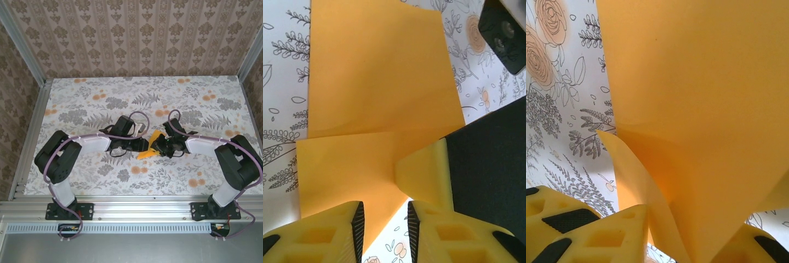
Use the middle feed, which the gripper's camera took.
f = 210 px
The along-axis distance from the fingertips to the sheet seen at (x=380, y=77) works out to 7.4 centimeters.
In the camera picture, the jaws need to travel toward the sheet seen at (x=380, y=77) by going up.
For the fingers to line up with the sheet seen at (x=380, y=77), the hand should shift 0.3 centimeters left.
